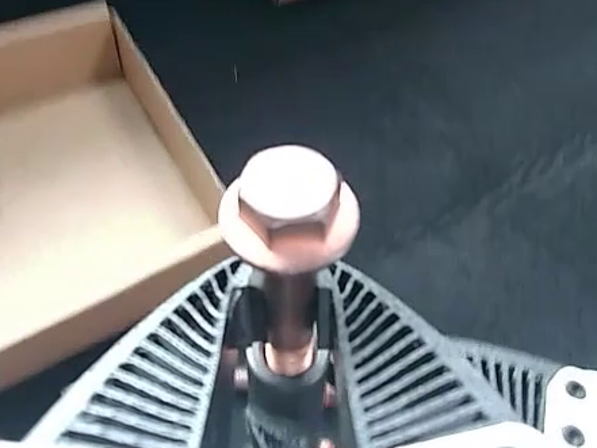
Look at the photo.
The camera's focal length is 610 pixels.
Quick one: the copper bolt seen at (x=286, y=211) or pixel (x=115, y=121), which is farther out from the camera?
pixel (x=115, y=121)
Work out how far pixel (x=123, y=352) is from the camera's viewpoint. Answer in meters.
0.096
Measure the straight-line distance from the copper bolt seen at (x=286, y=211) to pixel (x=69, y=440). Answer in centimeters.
4.1
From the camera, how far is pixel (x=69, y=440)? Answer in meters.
0.084
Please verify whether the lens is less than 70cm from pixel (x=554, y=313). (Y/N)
Y
